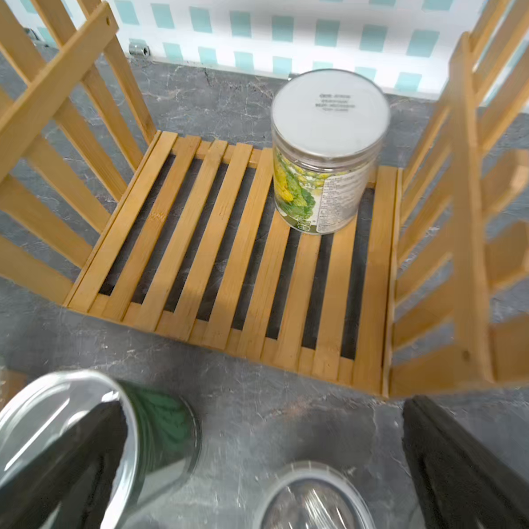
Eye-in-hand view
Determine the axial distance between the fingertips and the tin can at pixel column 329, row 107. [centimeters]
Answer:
17.9
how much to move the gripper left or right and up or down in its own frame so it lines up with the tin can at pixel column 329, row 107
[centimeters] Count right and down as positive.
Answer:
[4.7, -8.0]
